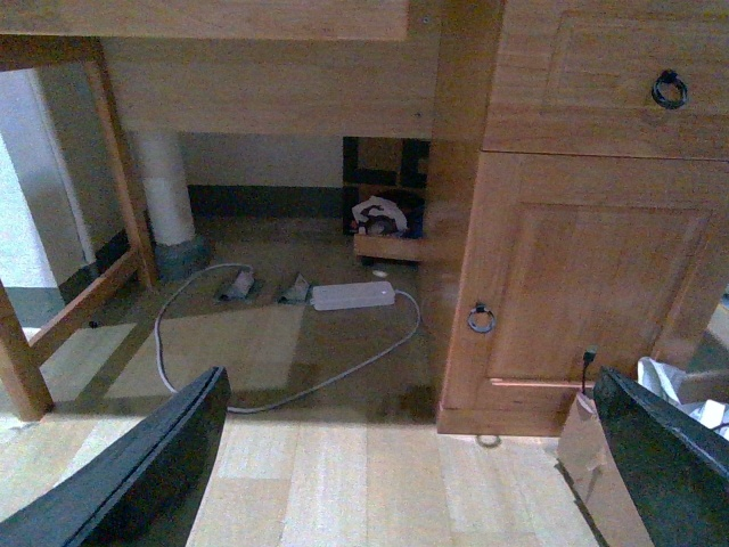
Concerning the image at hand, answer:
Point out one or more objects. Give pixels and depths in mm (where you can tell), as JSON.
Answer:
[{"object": "paper bag", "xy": [592, 457]}, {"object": "cabinet door", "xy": [581, 286], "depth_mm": 654}]

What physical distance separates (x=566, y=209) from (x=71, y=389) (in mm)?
961

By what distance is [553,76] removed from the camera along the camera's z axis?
518 mm

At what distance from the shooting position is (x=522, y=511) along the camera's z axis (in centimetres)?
69.7

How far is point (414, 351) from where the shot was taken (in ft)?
3.312

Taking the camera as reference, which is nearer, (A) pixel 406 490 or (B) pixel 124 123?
(A) pixel 406 490

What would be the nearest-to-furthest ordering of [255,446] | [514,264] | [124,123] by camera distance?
[514,264] → [255,446] → [124,123]

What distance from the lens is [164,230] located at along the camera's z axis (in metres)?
1.224

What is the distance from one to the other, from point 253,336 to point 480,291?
588mm

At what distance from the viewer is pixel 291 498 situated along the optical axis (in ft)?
2.308

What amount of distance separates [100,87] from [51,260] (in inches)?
15.84

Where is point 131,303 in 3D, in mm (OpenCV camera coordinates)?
(-595, 63, 1150)

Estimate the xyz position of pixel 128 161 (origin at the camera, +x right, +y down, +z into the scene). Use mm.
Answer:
(-583, -289, 1107)

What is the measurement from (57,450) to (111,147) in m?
0.678

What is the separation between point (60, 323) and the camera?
94.1cm

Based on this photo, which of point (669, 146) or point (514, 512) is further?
point (514, 512)

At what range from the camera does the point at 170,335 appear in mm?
1050

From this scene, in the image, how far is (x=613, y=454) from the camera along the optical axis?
0.097 metres
